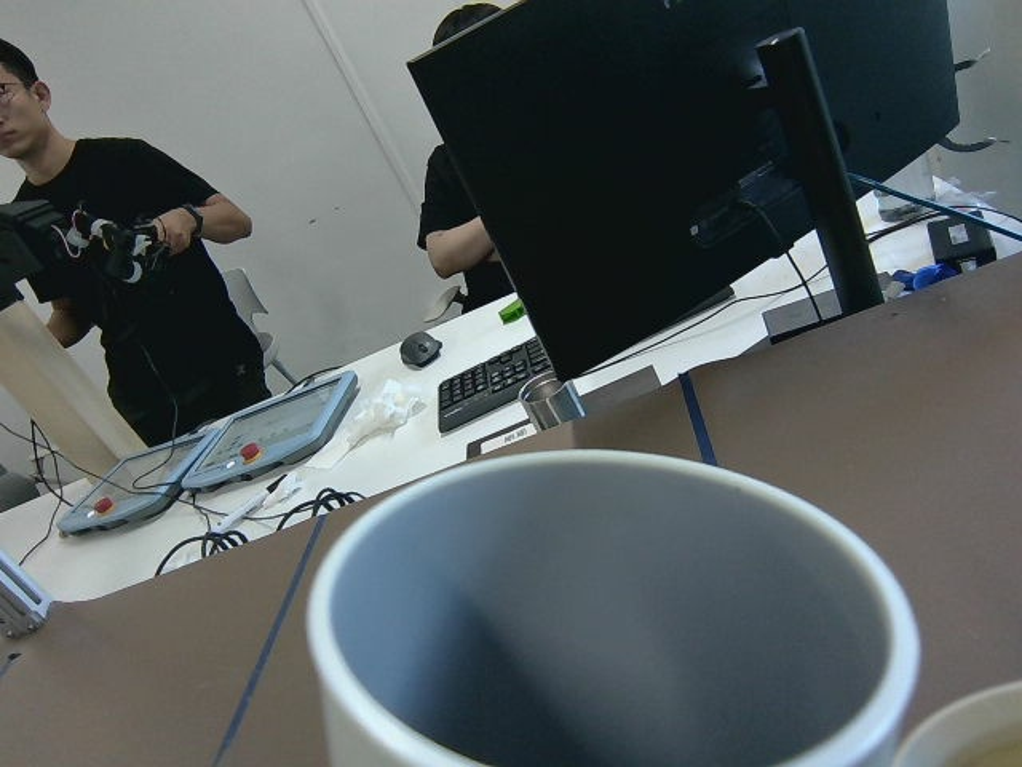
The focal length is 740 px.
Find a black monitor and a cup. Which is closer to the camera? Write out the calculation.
Black monitor: at (615, 139), depth ≈ 63.8 cm
Cup: at (598, 608), depth ≈ 14.9 cm
Compare the depths: 14.9 < 63.8
Closer: cup
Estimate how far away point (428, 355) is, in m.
1.275
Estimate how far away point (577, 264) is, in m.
0.666
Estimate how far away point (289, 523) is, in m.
1.021
